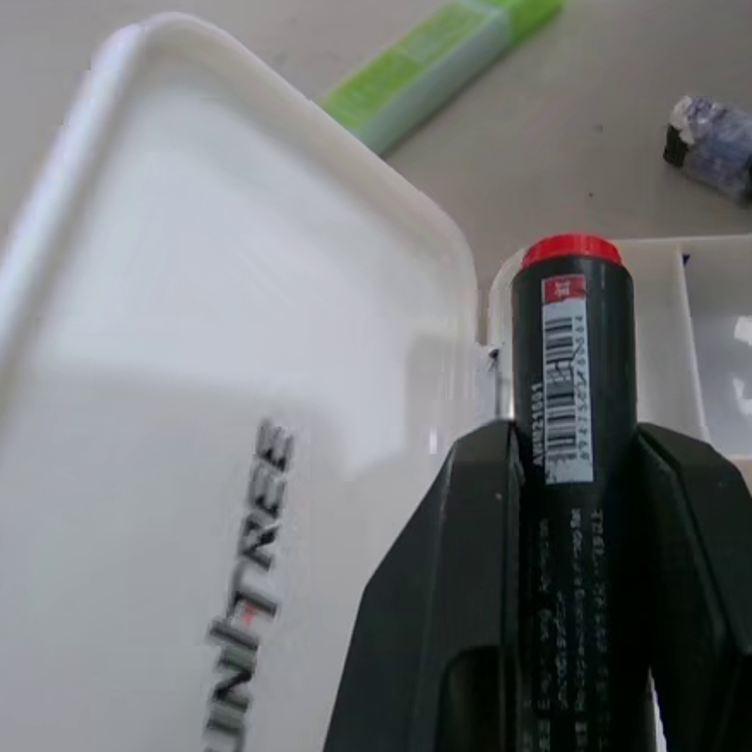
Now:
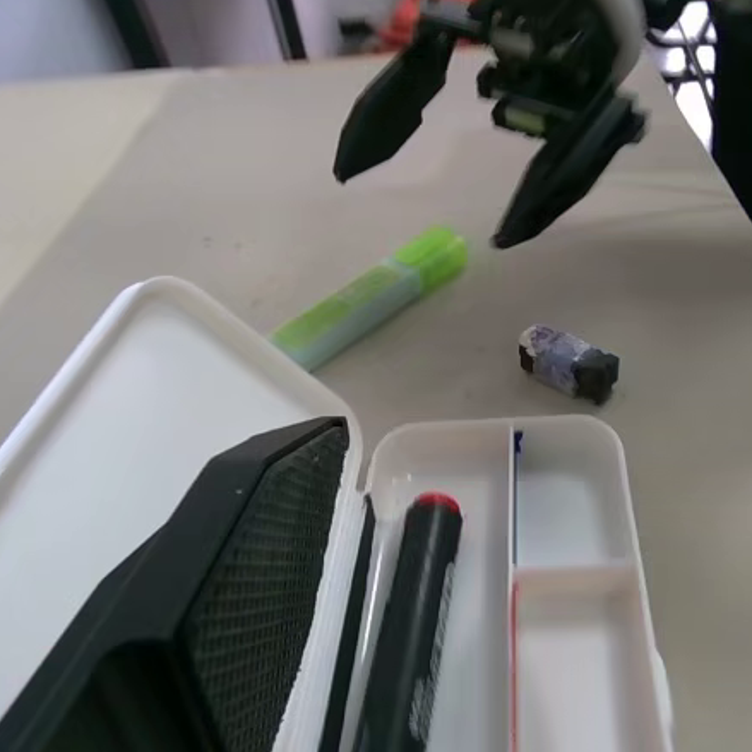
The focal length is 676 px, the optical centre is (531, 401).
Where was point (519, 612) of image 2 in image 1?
hidden
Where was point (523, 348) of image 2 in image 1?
[674, 131]
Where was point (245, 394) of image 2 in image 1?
[322, 222]
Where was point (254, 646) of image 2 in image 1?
on the gripper
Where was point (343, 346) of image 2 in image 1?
[414, 126]
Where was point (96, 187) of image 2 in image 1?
out of view
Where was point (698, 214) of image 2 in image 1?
out of view
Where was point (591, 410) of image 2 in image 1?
out of view
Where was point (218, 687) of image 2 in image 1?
on the gripper
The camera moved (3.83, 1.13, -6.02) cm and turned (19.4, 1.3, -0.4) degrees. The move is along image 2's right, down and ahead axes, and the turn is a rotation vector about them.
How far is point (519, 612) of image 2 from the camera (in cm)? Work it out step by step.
Same point in image 1: hidden, so can't triangulate
Estimated depth ≈ 19.5 cm
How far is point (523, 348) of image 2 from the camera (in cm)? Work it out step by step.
Same point in image 1: (674, 131)
Lens distortion: small
With the camera's turn undone = (674, 131) rotated by (-19.4, -1.3, 0.4) degrees = (649, 374)
Parallax in x = 649 − 523 = 126 px
Pixels from centre = 649 − 531 = 118 px
Depth = (focal length × move right − pixels from centre × move ahead) ÷ parallax = (676 × 3.83 − 118 × (-6.02)) ÷ 126 = (2589.08 − (-710.36)) ÷ 126 = 3299.44 ÷ 126 = 26.2 cm
